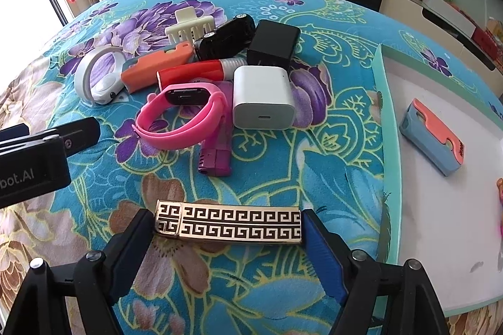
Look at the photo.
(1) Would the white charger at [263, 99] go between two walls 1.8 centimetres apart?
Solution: No
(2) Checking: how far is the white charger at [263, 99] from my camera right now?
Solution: That's 13.2 centimetres.
